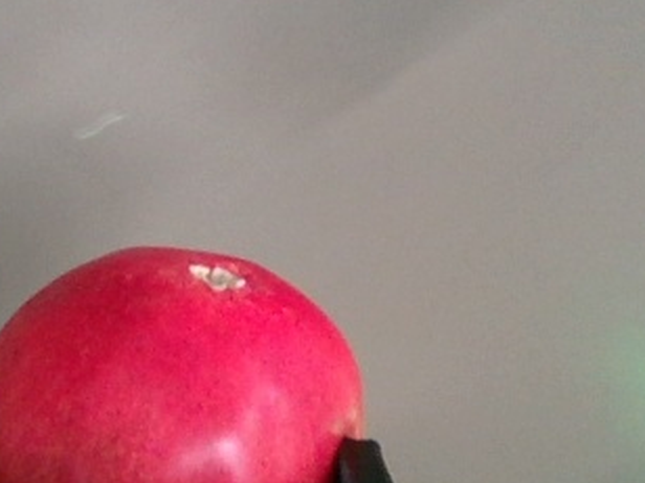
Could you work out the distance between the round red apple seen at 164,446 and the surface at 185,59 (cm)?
It comes to 19.3 cm.
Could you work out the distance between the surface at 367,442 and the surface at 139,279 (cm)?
It comes to 5.3 cm.
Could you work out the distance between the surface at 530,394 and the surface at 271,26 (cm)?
It comes to 27.3 cm.
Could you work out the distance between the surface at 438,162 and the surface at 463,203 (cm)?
It comes to 2.9 cm.
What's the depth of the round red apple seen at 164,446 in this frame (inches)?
The round red apple seen at 164,446 sits about 4.7 in away.
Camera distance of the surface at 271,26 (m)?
I'd say 0.291 m.
